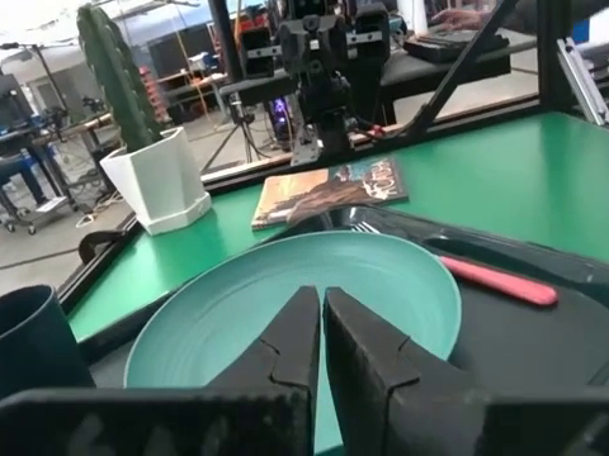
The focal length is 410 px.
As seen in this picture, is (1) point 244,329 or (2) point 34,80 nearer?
(1) point 244,329

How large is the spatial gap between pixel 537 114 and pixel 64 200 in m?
5.032

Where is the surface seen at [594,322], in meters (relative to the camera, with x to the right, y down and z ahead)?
(0.197, 0.064, 0.287)

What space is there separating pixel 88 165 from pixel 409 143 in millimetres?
5066

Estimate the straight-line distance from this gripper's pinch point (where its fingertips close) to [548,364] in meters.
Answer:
0.226

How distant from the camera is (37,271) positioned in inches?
126.34

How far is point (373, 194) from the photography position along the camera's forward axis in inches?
22.52

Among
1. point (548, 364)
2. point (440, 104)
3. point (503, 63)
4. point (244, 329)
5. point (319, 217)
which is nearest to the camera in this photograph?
point (548, 364)

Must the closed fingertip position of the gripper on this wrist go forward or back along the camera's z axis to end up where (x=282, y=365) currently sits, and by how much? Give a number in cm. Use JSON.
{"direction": "back", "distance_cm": 4.6}

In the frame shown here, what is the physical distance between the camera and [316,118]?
715mm

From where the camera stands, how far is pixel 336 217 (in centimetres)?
51.4

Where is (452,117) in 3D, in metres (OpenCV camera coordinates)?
(0.268, -0.202, 0.763)

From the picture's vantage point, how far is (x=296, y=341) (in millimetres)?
73

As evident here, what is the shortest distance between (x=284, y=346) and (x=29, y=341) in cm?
28.7

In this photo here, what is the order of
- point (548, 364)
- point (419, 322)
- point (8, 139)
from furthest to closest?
point (8, 139)
point (419, 322)
point (548, 364)

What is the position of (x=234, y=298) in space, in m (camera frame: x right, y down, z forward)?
(-0.071, 0.070, 0.407)

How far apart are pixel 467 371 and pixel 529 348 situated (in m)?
0.045

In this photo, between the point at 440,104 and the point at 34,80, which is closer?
the point at 440,104

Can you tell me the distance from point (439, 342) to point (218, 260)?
32.5cm

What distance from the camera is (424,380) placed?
61 mm

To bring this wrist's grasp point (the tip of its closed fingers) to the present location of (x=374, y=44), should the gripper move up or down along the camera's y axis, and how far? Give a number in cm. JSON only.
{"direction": "up", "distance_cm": 25.7}

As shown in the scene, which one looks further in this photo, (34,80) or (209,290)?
(34,80)

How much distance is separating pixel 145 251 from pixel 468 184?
1.548 ft

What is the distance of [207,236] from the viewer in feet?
2.001

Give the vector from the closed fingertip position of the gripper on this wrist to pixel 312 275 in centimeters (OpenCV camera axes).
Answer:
(0.3, 2.7, 30.0)

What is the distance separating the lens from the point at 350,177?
0.642 metres

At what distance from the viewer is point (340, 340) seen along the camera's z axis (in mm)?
82
